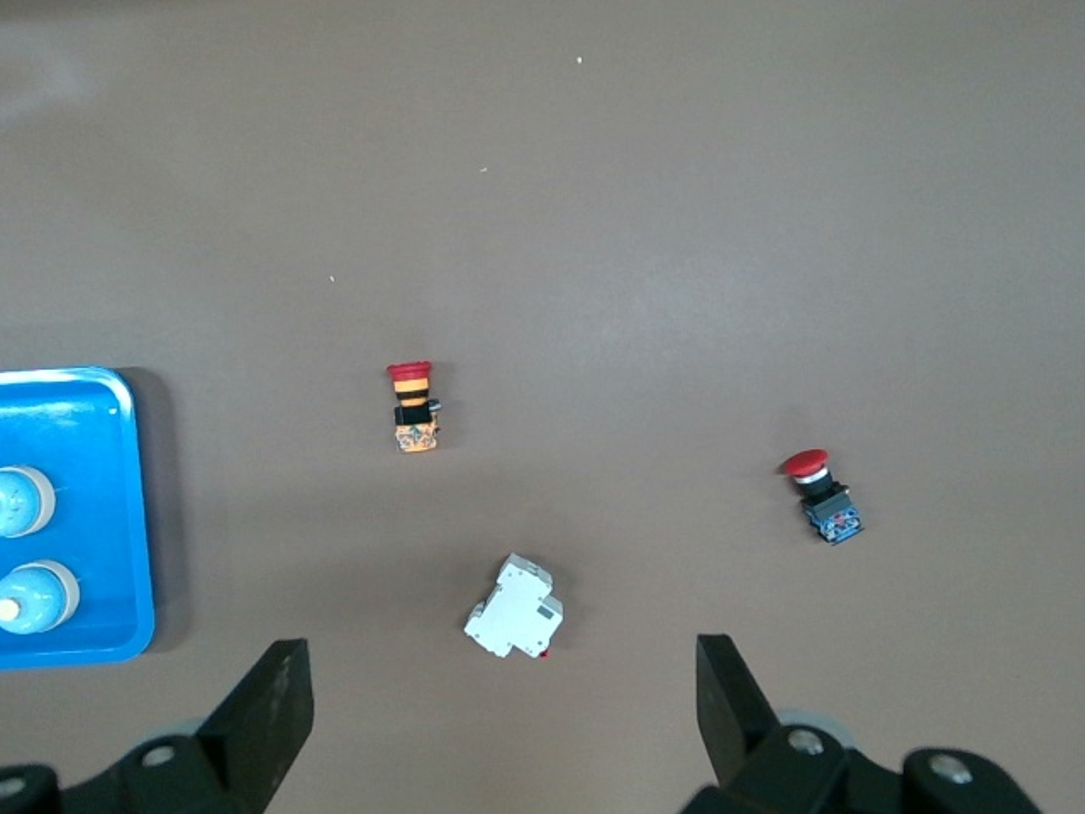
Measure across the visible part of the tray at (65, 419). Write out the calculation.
Real size ≈ 26.3 cm
Opposite edges: (77, 368), (77, 663)
Size in the image = 663 - 368 = 295 px
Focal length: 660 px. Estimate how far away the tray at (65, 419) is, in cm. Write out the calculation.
Depth = focal length * real size / size in the image = 660 * 26.3 / 295 = 58.8 cm
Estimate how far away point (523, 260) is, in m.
0.586
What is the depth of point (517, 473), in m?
0.596
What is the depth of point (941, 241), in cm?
57.6
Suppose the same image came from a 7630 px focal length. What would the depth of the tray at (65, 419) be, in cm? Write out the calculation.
Depth = focal length * real size / size in the image = 7630 * 26.3 / 295 = 680.2 cm
